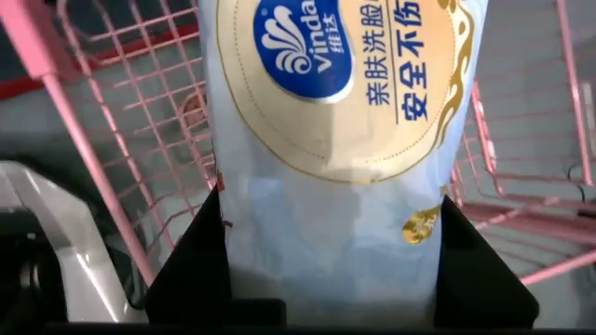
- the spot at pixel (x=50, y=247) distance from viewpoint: 25 inches
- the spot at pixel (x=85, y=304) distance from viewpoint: 25 inches
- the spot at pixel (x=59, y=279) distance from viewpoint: 25 inches
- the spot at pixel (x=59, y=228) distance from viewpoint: 24 inches
